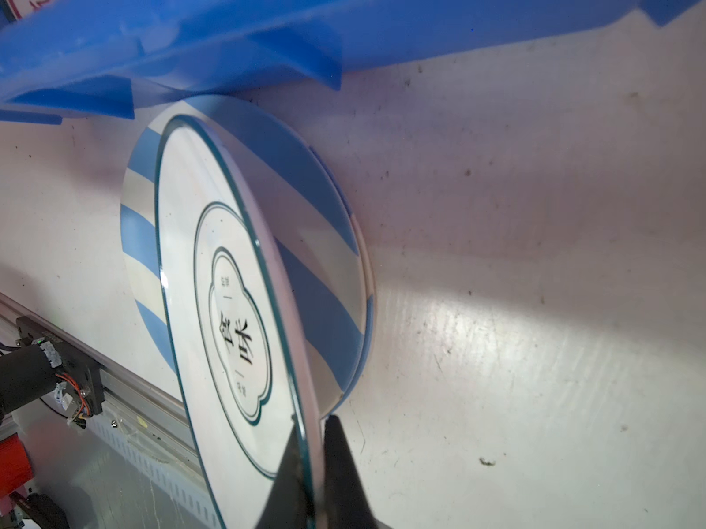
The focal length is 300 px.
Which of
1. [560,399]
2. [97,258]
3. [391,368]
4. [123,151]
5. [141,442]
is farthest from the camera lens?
[141,442]

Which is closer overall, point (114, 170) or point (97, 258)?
point (114, 170)

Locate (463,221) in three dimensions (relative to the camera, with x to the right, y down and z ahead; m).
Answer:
(0.046, -0.017, 0.134)

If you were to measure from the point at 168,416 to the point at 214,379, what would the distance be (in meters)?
0.152

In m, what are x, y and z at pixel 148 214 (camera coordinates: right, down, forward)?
(-0.147, -0.034, 0.196)

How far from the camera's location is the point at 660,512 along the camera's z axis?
134 mm

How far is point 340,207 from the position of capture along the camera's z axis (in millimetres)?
139

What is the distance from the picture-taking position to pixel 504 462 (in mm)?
154

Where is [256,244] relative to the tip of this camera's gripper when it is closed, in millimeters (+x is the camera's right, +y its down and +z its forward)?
(-11, -55, -24)

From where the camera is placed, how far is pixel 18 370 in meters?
0.302

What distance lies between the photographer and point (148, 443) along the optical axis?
0.983 ft

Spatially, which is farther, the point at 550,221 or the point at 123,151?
the point at 123,151

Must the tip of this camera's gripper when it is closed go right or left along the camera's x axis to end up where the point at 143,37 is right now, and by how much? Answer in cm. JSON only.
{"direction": "left", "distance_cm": 3.6}

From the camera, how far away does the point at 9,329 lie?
0.418 meters

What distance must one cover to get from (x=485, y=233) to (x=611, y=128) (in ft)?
0.159

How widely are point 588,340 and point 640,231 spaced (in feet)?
0.136

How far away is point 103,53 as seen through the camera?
6.8 centimetres

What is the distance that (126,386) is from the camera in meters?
0.298

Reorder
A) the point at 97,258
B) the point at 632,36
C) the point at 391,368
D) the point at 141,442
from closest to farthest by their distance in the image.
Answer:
the point at 632,36 < the point at 391,368 < the point at 97,258 < the point at 141,442

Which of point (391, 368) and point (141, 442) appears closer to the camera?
point (391, 368)

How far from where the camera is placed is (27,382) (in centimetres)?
30.6

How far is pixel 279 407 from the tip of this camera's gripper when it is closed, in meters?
0.041

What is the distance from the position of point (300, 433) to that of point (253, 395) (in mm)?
90

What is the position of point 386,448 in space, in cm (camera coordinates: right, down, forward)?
(1.8, 10.2, 17.9)

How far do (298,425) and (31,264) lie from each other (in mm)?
476

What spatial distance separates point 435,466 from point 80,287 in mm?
372

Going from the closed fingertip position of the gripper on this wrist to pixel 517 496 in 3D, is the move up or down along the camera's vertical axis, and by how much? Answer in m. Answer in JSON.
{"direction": "down", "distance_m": 0.056}
